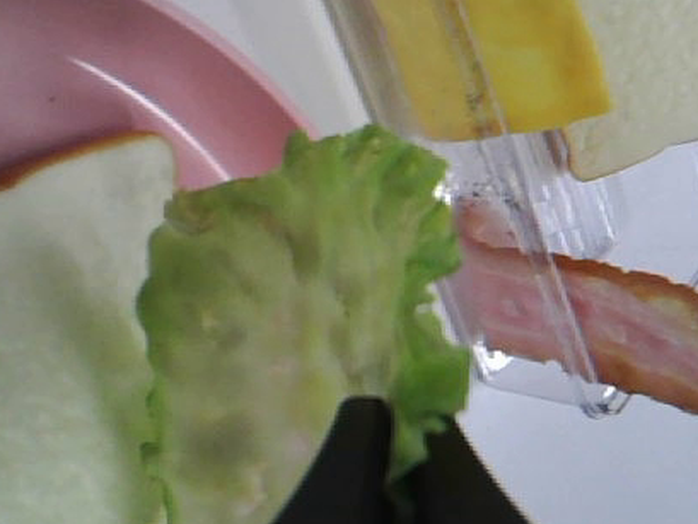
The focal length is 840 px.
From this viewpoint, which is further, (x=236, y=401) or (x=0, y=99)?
(x=0, y=99)

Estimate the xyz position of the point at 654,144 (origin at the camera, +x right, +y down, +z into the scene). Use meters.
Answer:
(0.119, -0.046, 0.323)

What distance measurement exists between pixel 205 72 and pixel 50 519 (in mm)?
101

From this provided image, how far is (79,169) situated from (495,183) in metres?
0.12

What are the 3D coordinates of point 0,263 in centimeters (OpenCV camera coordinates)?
(-6.6, 0.0, 16.5)

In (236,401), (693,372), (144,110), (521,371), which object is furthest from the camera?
(521,371)

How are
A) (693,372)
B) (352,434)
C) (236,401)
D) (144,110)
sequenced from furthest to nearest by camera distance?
(693,372)
(144,110)
(236,401)
(352,434)

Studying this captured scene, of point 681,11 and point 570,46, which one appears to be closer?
point 570,46

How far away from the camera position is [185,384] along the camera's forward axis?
14.7cm

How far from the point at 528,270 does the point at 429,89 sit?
0.06 metres

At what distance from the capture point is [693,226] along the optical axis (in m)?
0.36

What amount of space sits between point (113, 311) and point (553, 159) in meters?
0.22

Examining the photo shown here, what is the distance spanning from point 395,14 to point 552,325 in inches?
4.23

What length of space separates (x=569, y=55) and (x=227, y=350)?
0.13 m

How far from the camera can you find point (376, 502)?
90 millimetres

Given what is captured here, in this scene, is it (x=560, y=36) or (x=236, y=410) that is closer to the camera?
(x=236, y=410)

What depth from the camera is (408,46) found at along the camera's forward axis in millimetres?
254

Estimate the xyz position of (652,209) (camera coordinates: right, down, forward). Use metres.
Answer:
(0.137, -0.024, 0.375)

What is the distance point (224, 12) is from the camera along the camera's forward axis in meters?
0.24

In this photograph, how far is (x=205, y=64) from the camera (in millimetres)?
196

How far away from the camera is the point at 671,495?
0.41 meters

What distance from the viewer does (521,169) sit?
0.25 m

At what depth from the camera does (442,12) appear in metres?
0.23
